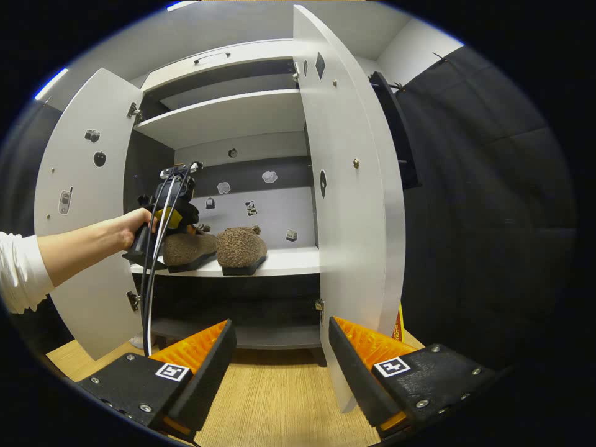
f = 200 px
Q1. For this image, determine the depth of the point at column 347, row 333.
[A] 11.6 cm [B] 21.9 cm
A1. A

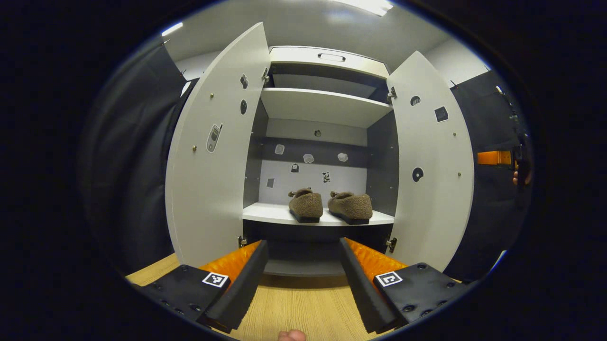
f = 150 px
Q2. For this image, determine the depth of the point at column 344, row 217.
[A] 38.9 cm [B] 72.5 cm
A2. A

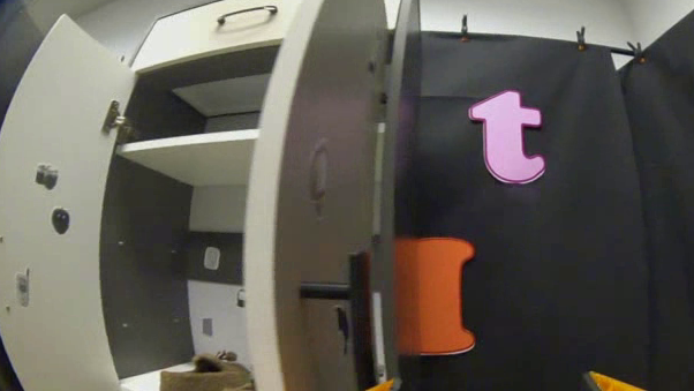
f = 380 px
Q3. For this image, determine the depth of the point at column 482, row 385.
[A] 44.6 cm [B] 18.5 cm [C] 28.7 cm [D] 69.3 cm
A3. D

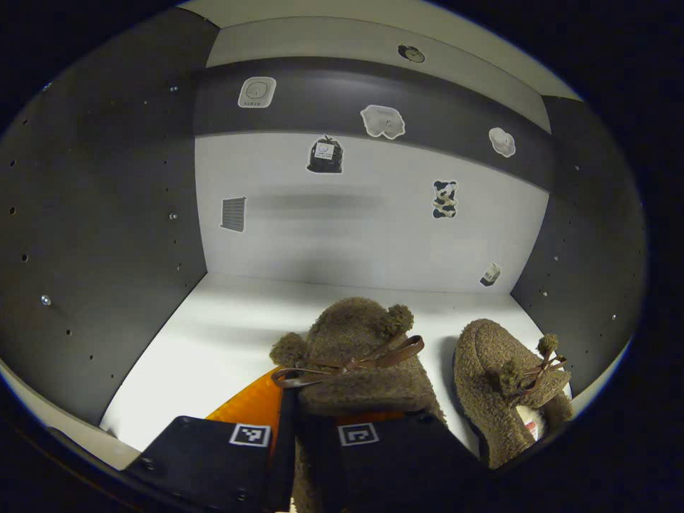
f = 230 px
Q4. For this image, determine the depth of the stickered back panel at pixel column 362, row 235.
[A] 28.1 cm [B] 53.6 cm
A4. A

